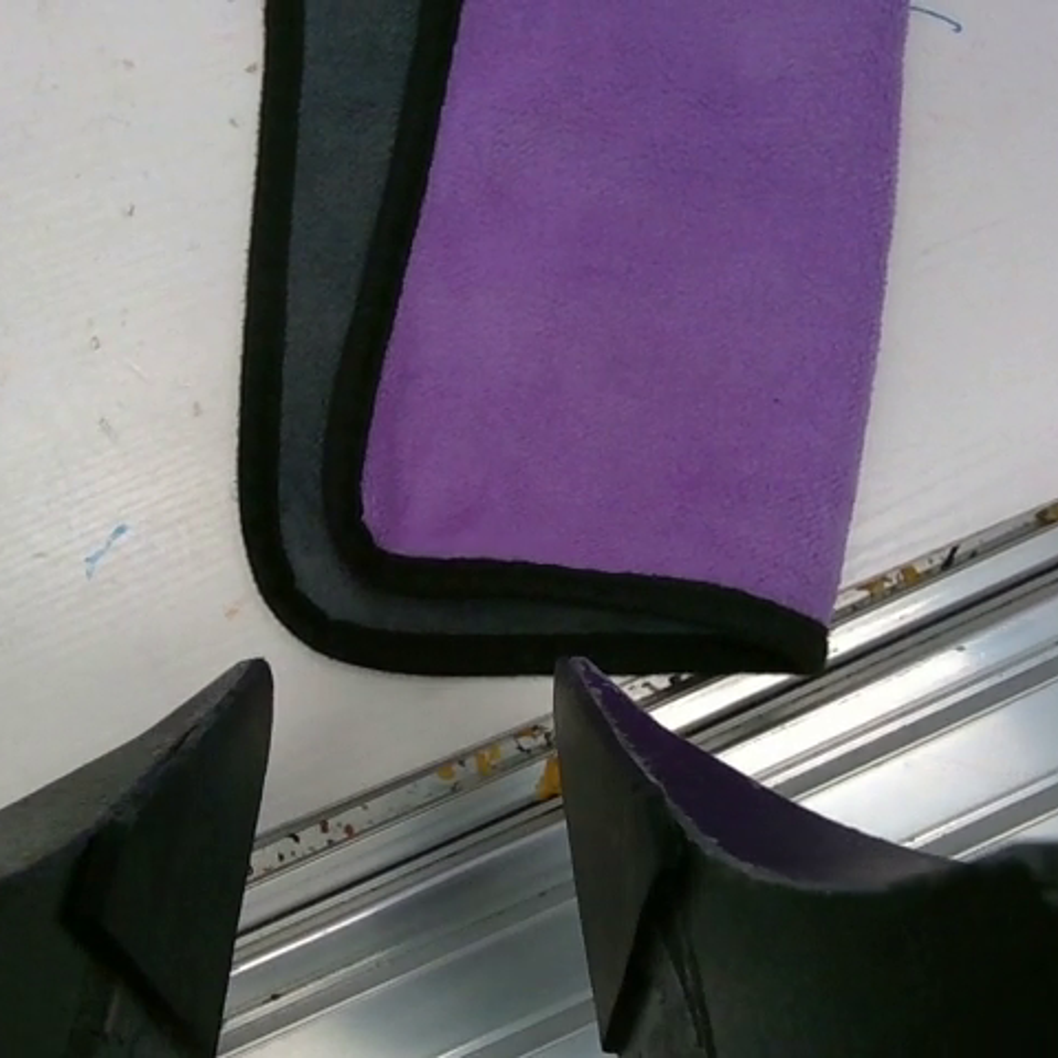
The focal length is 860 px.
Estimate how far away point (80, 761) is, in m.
0.215
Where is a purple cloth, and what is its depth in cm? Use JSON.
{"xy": [627, 380], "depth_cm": 22.0}
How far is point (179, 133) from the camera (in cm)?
22.6
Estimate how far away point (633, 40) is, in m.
0.225
